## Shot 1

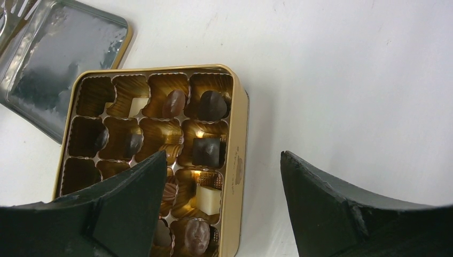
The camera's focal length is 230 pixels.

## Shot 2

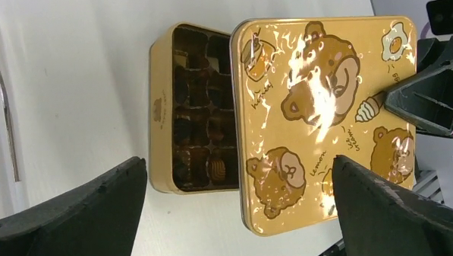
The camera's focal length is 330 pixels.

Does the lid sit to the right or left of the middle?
right

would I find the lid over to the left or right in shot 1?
left

